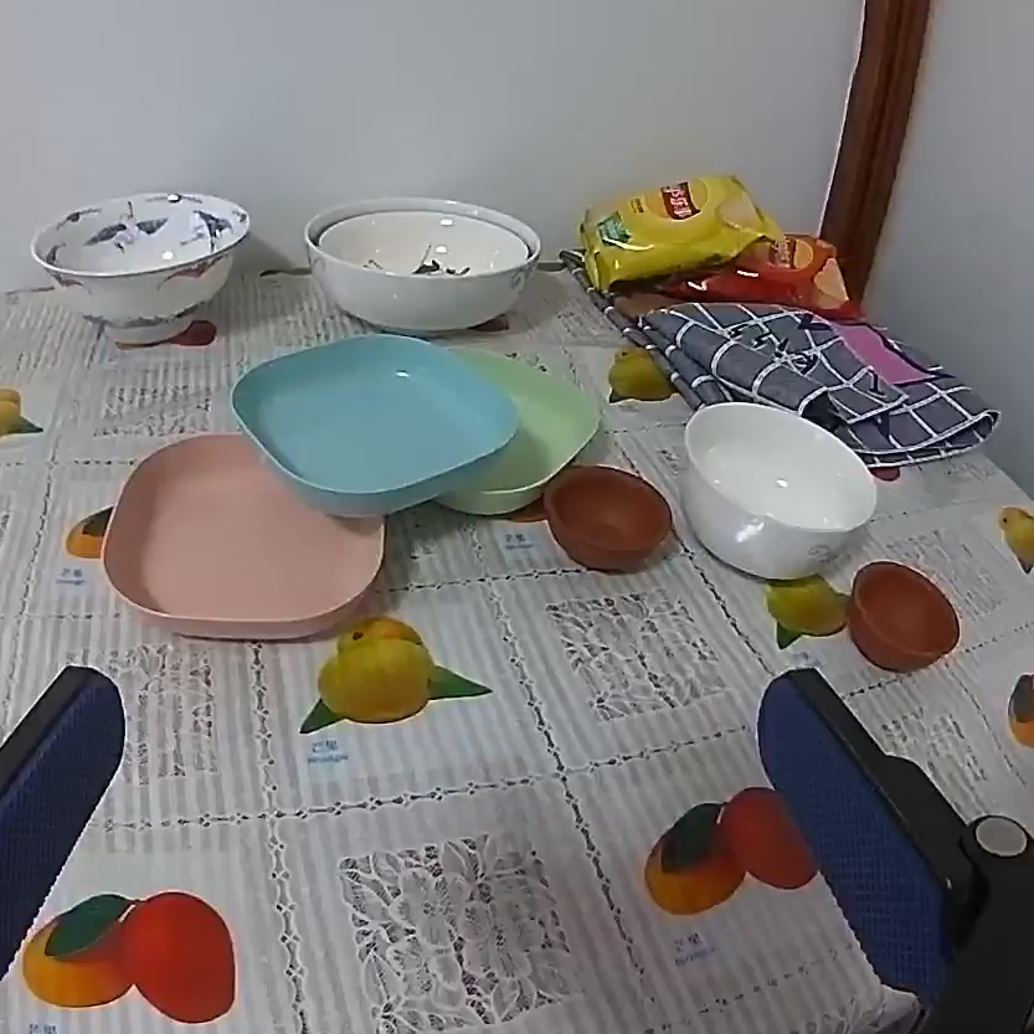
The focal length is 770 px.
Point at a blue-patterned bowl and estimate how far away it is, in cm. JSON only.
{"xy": [148, 274], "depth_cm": 50.4}
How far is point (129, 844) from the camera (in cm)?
26.1
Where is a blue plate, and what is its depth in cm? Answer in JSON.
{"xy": [376, 420], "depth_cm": 44.9}
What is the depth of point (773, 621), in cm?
39.0
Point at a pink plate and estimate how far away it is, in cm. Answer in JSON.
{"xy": [210, 544], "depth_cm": 40.1}
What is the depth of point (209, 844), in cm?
26.6
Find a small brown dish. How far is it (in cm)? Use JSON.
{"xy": [611, 521], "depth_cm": 43.2}
